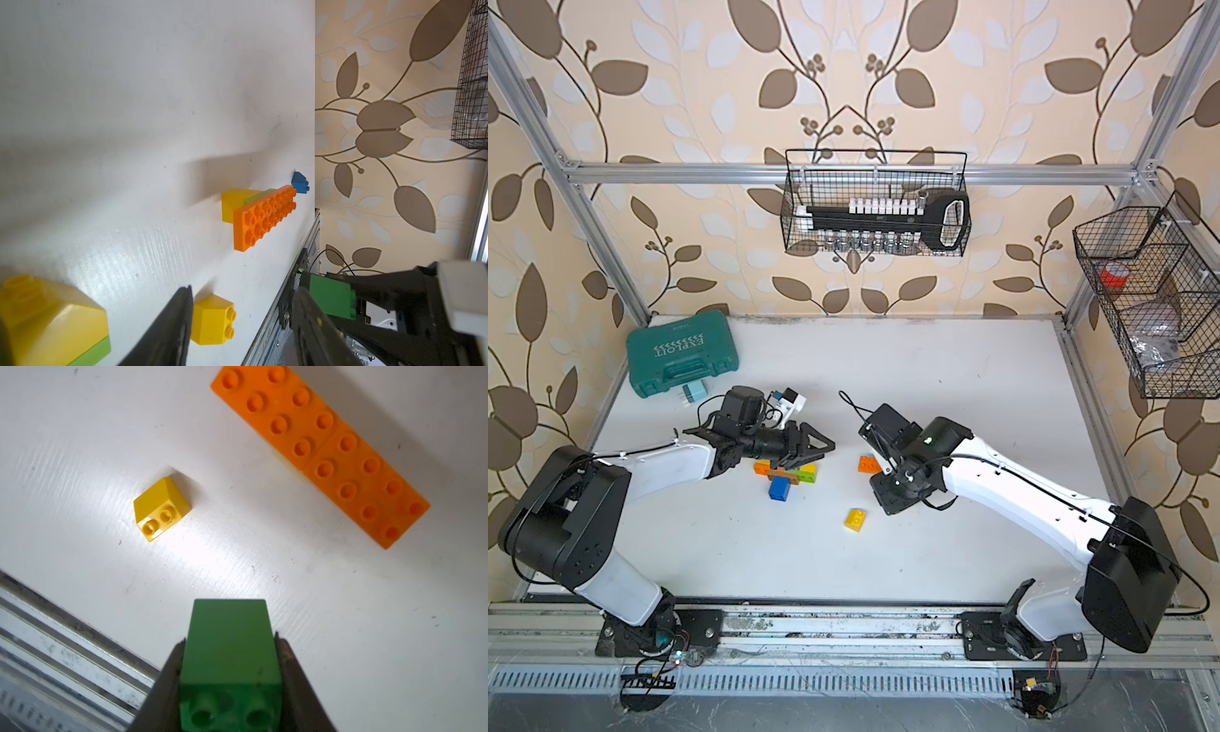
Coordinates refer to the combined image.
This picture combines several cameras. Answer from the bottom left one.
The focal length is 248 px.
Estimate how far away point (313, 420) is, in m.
0.129
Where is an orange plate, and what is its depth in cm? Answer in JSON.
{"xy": [318, 436], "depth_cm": 13.1}
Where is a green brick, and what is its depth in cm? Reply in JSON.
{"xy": [230, 635], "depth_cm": 9.2}
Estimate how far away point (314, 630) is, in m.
0.216
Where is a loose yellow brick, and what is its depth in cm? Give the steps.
Pixel: (161, 508)
Edges: (145, 491), (171, 526)
Span in the image = sqrt((171 - 145)^2 + (526 - 491)^2) = 44 px
Actual span ≈ 3.2 cm
Distance from the camera = focal length * actual span / span in the image = 248 * 3.2 / 44 = 18.0 cm
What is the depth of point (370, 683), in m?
0.223
